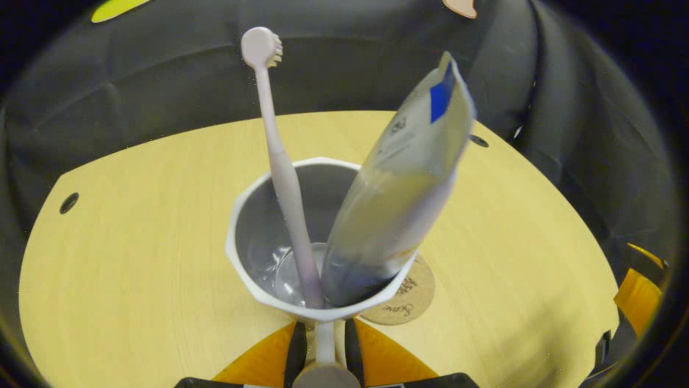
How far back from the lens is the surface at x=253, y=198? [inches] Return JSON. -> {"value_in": 3.8}
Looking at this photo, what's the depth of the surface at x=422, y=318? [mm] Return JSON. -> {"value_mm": 172}
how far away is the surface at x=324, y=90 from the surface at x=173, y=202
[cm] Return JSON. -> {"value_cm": 44.1}
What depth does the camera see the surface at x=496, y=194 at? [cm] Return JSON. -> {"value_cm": 32.9}
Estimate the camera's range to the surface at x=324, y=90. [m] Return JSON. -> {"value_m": 0.524}
